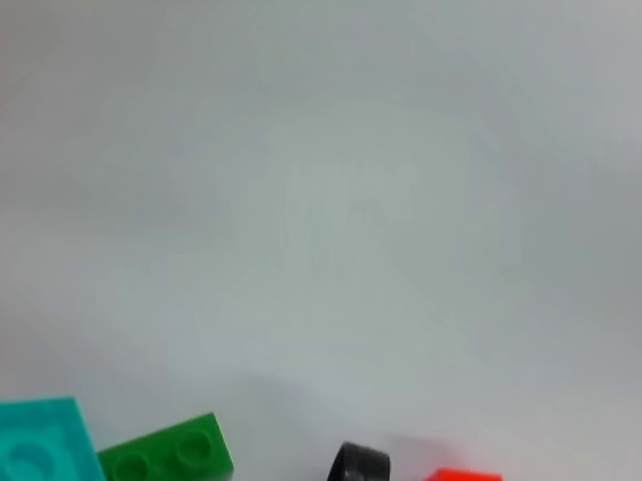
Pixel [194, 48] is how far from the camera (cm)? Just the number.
29.7
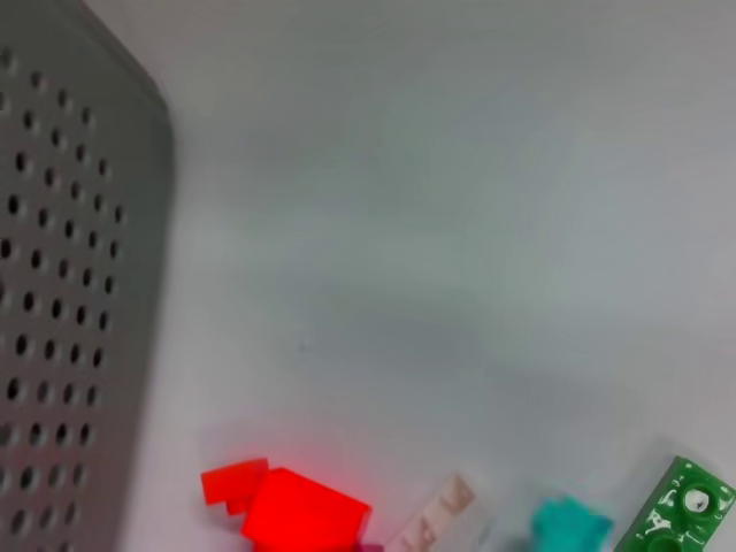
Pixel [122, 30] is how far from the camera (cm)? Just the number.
25.8
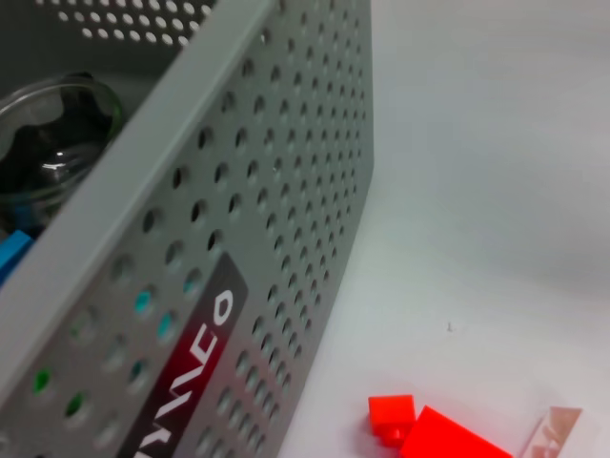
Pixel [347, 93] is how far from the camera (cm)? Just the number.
19.6
